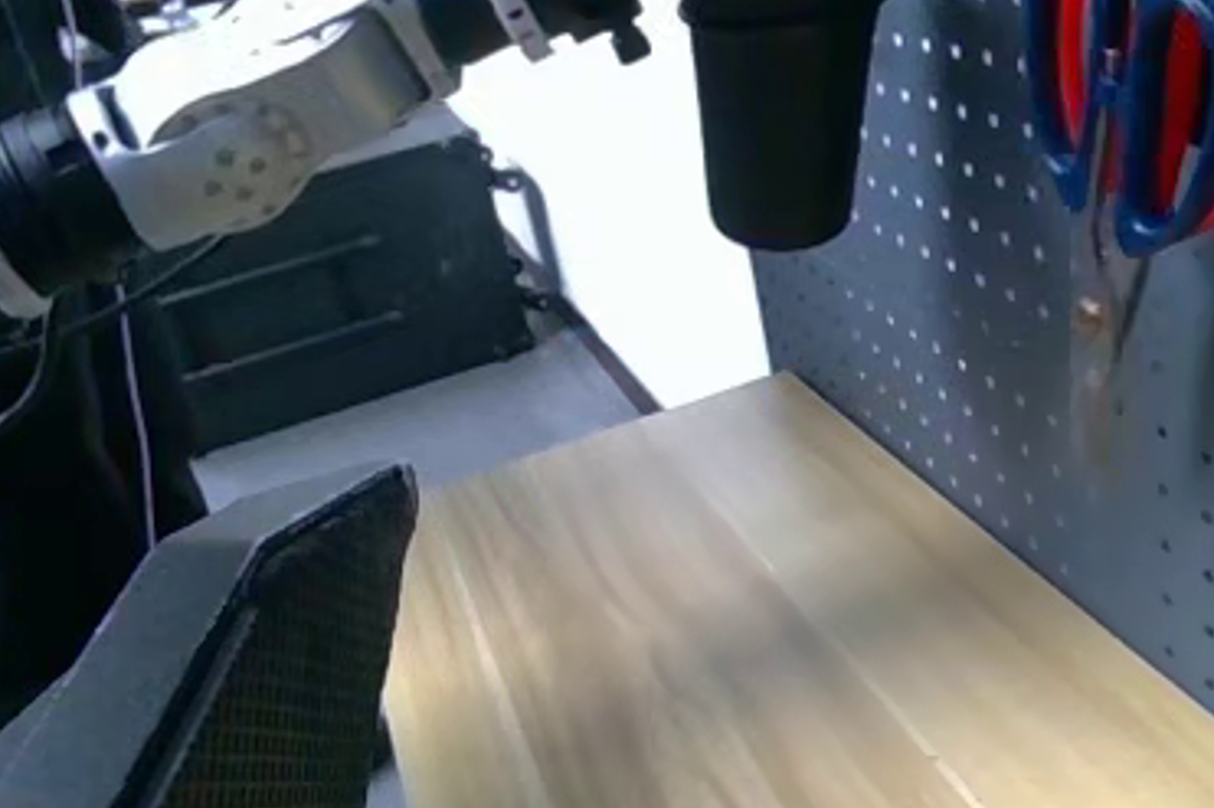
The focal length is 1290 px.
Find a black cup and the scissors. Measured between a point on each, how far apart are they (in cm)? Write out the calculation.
Black cup: pixel (780, 57), depth ≈ 43.3 cm
Scissors: pixel (1160, 63), depth ≈ 31.9 cm
Offset in the image plane ≈ 9.6 cm
Depth offset = 43.3 - 31.9 = 11.4 cm
Straight-line distance = √(offset in the image plane² + depth offset²) = √(9.6² + 11.4²) = 14.9 cm
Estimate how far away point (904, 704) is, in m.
0.506
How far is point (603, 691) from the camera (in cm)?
55.2
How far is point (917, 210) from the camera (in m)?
0.566
